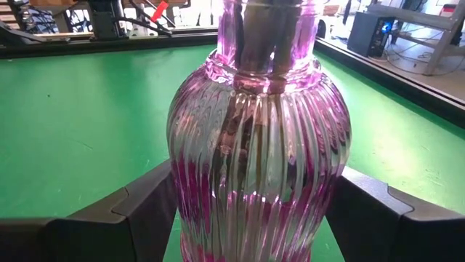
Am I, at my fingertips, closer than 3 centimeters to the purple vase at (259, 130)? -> No.
